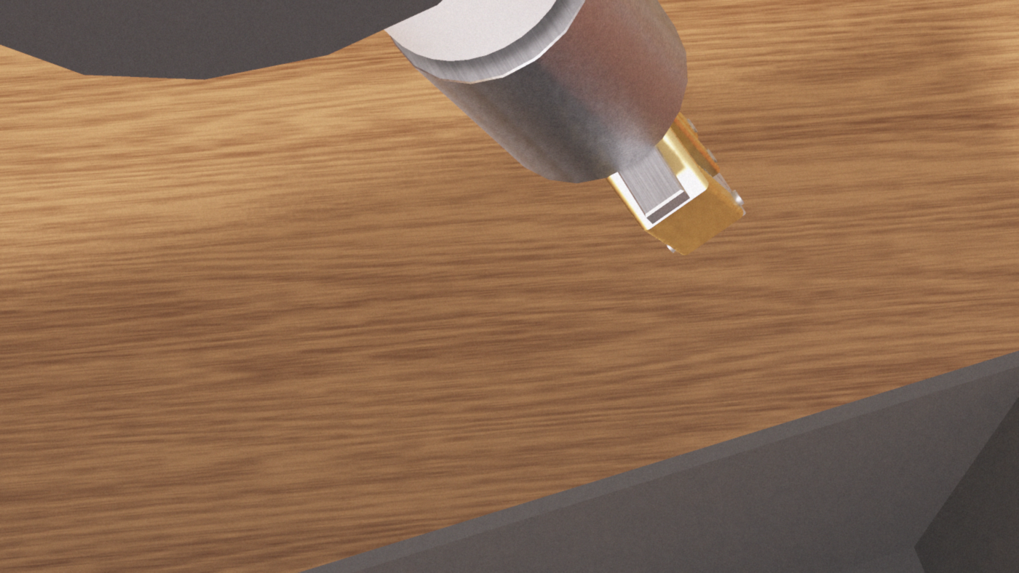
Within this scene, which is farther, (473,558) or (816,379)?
(816,379)

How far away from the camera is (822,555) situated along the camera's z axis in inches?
27.69

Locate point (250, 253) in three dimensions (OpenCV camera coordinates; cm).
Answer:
(-9.1, -1.2, 77.3)

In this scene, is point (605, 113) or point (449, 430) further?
point (449, 430)

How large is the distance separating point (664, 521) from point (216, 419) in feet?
0.665

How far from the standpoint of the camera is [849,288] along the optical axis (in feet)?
2.550

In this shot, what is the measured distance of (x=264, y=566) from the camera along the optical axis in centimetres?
72.7

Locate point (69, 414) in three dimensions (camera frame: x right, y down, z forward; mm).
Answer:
(-149, 43, 746)

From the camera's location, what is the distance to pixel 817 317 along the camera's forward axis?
77.2 cm

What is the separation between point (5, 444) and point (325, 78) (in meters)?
0.177

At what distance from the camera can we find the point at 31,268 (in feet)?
2.517

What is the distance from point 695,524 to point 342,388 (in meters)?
0.177

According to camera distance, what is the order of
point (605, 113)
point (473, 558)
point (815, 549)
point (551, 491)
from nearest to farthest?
point (605, 113) → point (473, 558) → point (815, 549) → point (551, 491)

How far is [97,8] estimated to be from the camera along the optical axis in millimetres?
374

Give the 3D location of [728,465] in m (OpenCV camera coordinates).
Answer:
(0.057, 0.047, 0.576)

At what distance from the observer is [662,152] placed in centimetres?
54.3

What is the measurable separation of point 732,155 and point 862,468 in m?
0.201

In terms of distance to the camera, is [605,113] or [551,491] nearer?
[605,113]

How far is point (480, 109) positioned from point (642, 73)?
4.0 cm

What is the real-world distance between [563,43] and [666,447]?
0.295 metres

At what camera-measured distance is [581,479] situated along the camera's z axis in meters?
0.744

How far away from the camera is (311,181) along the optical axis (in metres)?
0.786

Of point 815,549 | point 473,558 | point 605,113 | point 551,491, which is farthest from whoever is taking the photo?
point 551,491
